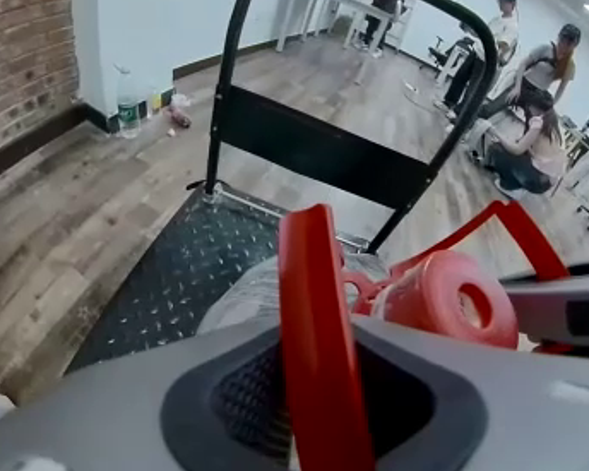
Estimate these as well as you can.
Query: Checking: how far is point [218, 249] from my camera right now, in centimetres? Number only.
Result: 63.9
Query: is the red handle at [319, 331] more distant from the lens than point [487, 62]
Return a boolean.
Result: False
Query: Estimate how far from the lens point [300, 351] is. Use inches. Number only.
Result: 3.0
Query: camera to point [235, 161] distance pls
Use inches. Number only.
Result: 42.3
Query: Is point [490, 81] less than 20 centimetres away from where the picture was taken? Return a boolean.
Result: False
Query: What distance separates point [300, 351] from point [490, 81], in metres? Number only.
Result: 0.533
